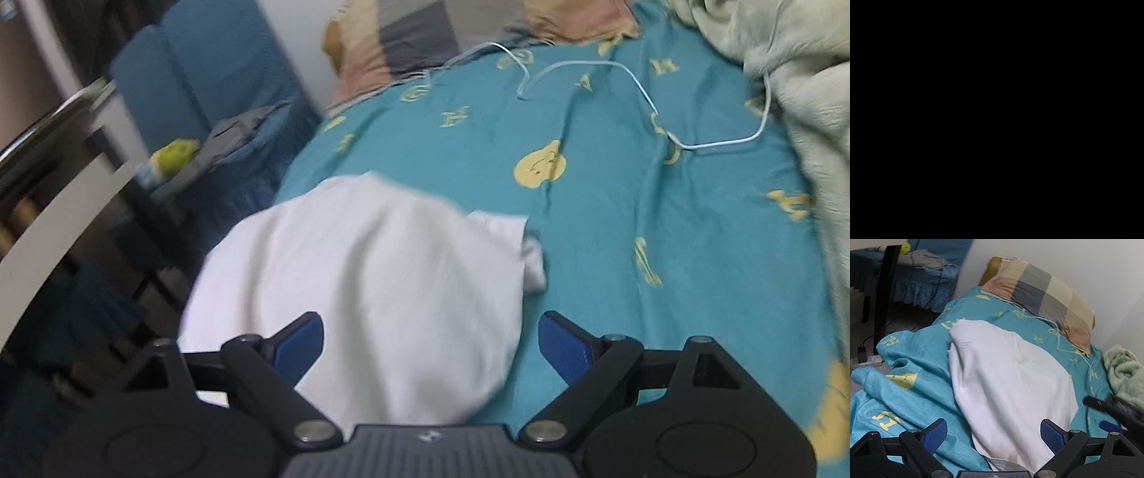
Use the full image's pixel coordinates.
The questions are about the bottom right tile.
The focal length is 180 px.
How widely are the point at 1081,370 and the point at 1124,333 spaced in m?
0.860

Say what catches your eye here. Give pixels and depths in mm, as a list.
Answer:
- checked pillow (1046,294): 992 mm
- teal bed sheet (907,384): 289 mm
- white garment (1007,384): 289 mm

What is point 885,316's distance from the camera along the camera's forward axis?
691mm

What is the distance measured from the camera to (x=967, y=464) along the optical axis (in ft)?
0.697

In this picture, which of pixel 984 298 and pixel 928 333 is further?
pixel 984 298

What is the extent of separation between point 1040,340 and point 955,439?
573 millimetres

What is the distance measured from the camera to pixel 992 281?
0.982 m

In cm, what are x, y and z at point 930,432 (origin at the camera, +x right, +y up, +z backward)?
(-4.3, -4.7, -10.4)

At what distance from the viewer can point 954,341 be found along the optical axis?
0.369 metres

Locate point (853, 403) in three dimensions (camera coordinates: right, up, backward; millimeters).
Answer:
(-252, -71, -237)

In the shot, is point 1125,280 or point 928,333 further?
point 1125,280

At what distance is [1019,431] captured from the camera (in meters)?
0.226

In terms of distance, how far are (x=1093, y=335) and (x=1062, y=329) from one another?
0.578m

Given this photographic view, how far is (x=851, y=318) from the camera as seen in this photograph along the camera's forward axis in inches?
34.95

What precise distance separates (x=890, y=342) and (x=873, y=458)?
414 mm

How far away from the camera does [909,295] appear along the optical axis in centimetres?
88.6

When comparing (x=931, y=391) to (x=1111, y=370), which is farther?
(x=1111, y=370)

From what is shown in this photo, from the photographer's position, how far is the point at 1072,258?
3.542 feet
